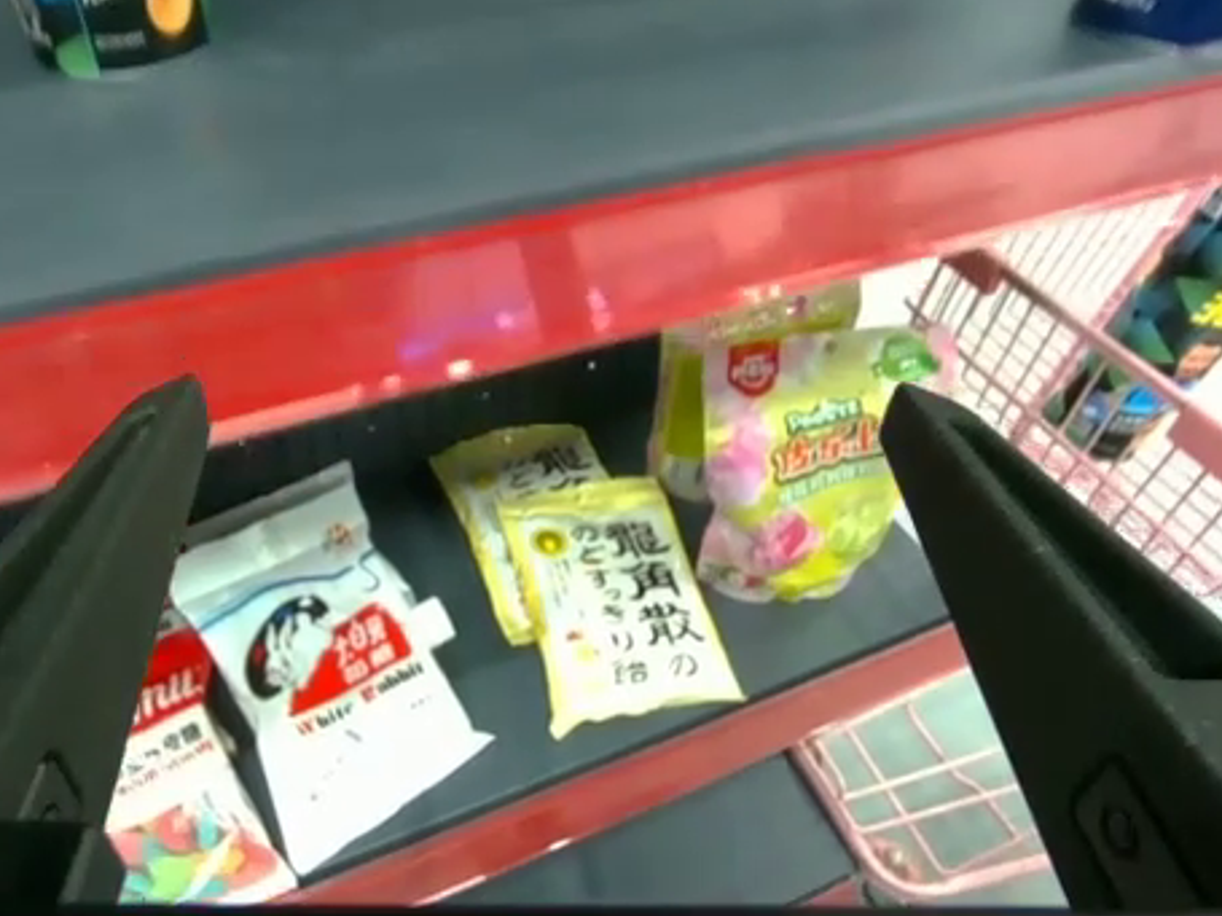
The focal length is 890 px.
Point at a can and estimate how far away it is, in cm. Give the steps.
Location: (114, 9)
Edges: (20, 14), (208, 14)
Span in pixels = 208 - 20 = 188 px
True span ≈ 6.3 cm
Distance from the camera = focal length × true span / span in pixels = 890 × 6.3 / 188 = 29.8 cm
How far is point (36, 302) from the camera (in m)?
0.210
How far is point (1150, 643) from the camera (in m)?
0.087
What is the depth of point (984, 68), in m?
0.305
